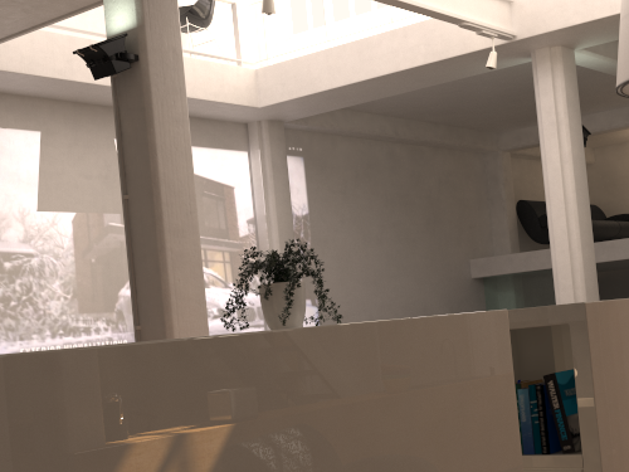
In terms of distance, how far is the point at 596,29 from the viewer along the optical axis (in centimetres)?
1246

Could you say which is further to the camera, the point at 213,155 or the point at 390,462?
the point at 213,155

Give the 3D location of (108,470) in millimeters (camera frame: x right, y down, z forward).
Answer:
(-482, 553, 2671)

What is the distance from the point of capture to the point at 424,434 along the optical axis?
3.62m

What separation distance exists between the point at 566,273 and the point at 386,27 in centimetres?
383

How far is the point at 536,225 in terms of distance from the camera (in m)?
21.1

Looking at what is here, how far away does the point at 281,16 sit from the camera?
16476mm

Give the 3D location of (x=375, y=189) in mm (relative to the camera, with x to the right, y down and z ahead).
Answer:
(1013, -766, 18487)

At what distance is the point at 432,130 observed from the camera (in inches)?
761

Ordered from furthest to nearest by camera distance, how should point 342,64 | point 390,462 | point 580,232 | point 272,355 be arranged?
point 342,64, point 580,232, point 390,462, point 272,355

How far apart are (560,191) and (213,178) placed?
16.7ft

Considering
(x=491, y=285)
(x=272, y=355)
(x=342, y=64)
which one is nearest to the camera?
(x=272, y=355)

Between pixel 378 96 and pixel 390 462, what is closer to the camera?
pixel 390 462

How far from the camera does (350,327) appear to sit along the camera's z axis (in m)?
3.40

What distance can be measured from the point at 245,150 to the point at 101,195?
8.93 feet

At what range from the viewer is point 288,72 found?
14.9 meters

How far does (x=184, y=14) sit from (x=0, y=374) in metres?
12.7

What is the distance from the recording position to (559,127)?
42.9ft

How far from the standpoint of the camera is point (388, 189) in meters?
18.8

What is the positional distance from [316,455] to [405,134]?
51.7ft

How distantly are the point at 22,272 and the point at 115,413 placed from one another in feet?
35.9

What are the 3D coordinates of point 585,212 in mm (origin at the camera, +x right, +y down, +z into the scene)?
(3227, -293, 13089)
